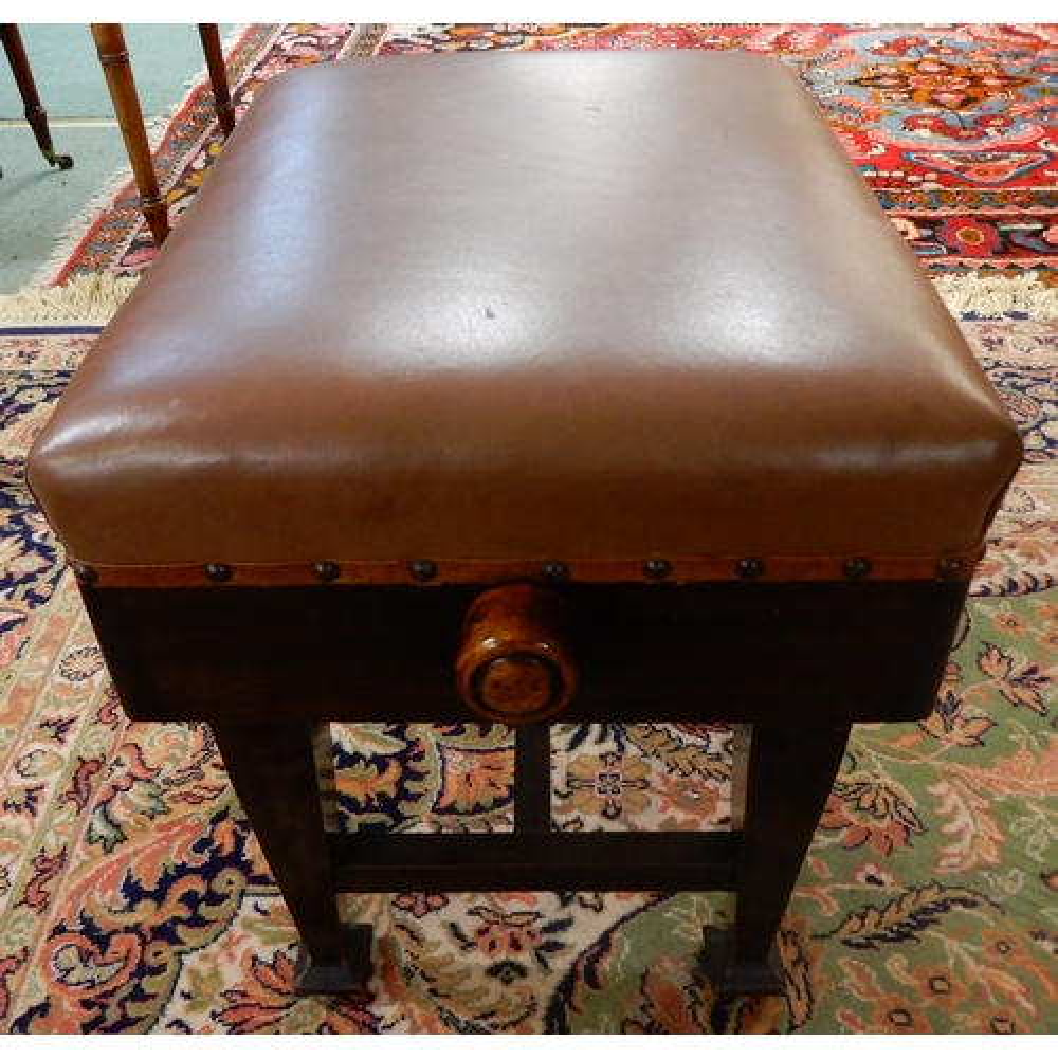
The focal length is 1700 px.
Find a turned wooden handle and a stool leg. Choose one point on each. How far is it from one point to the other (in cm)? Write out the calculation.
Turned wooden handle: pixel (515, 654), depth ≈ 69.3 cm
Stool leg: pixel (297, 847), depth ≈ 88.4 cm
Difference across the image ≈ 16.2 cm
Depth difference = 88.4 - 69.3 = 19.1 cm
Straight-line distance = √(difference across the image² + depth difference²) = √(16.2² + 19.1²) = 25.0 cm
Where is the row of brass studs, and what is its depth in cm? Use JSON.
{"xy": [546, 570], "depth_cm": 71.9}
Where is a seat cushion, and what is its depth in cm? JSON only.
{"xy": [530, 339], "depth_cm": 73.1}
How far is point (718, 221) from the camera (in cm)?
82.0
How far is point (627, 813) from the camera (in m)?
1.09
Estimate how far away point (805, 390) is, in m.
0.70
